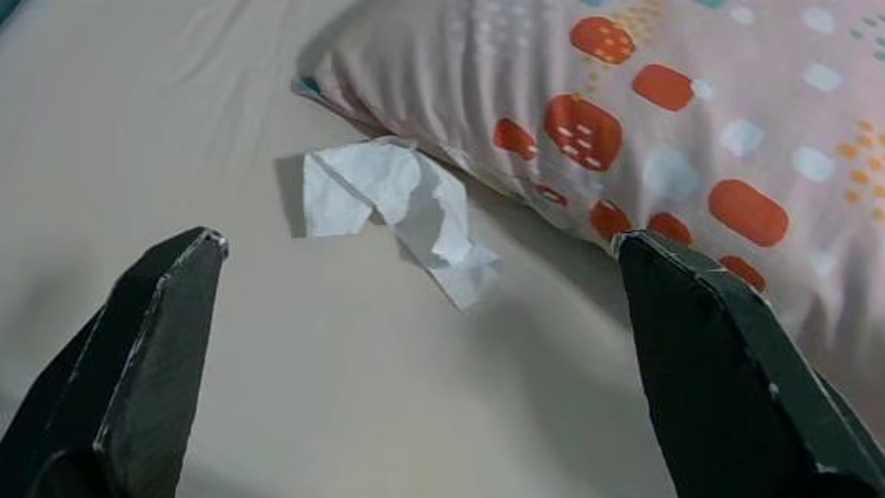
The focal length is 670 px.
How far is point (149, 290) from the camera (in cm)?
8.4
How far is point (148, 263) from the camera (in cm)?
9.1
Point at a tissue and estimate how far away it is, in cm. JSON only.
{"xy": [397, 202], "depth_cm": 41.7}
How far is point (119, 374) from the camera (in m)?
0.073
